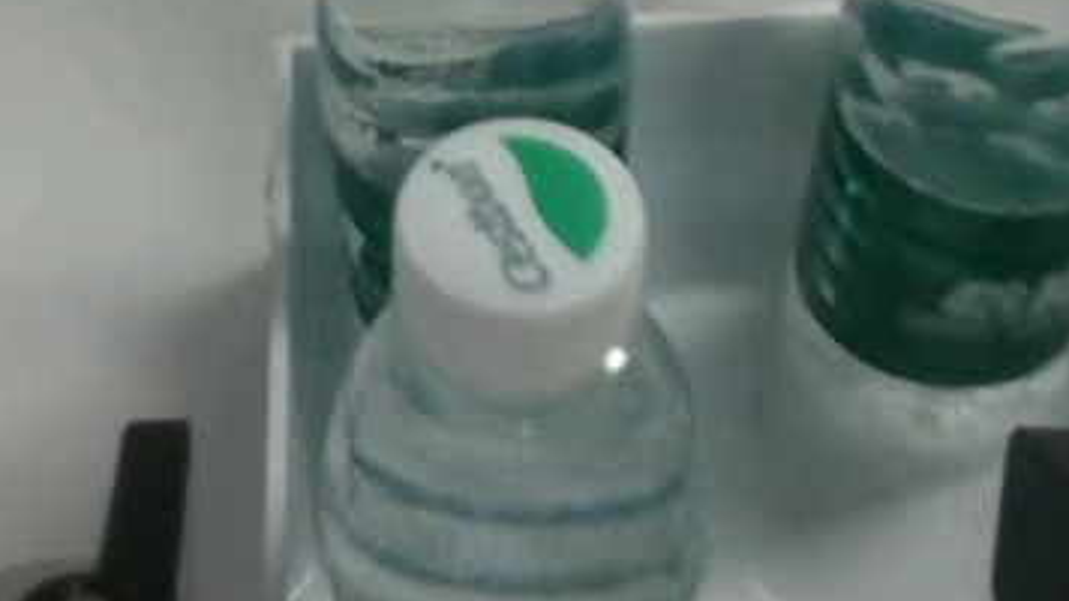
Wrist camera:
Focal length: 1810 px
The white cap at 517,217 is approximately 3.1 centimetres in width.
